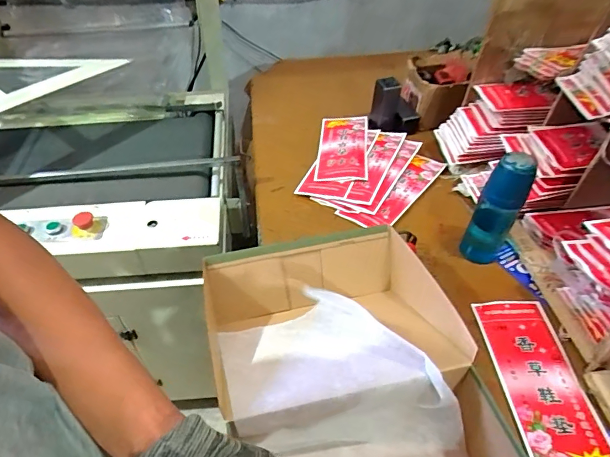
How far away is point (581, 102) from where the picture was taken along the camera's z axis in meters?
0.798

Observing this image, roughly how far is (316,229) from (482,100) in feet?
1.564

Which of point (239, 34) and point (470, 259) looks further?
point (239, 34)

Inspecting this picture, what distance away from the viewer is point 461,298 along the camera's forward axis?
80.8cm

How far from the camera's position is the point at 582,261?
2.230 feet

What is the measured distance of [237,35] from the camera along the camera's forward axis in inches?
76.75

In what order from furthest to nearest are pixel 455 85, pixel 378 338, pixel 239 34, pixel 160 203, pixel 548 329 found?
1. pixel 239 34
2. pixel 455 85
3. pixel 160 203
4. pixel 548 329
5. pixel 378 338

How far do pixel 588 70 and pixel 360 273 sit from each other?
0.523m

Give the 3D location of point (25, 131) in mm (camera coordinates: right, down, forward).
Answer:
(-789, -274, 1157)

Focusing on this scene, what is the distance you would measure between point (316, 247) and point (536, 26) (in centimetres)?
62.1

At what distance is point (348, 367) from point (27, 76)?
112.6cm

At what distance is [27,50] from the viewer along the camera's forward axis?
142.6 cm

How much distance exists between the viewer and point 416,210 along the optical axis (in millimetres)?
972

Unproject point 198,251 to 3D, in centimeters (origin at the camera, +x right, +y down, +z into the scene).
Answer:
(-21.2, 4.6, 82.7)

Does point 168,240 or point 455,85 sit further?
point 455,85

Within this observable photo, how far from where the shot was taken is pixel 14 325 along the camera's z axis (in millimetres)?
299

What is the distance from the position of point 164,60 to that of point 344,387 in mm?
1442

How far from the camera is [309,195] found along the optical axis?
96.8 centimetres

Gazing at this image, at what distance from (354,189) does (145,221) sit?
455 millimetres

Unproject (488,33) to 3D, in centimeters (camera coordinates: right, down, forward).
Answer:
(36.1, -38.6, 88.4)

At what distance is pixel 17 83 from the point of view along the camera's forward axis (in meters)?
1.075

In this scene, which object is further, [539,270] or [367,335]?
[539,270]

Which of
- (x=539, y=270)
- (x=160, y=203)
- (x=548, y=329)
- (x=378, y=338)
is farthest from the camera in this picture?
(x=160, y=203)
